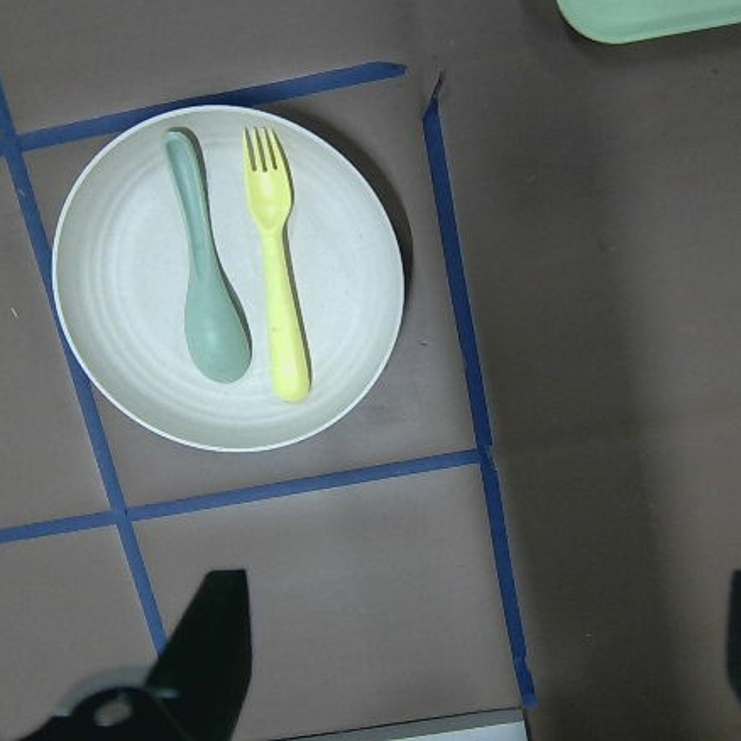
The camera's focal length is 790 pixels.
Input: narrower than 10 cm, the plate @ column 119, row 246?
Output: no
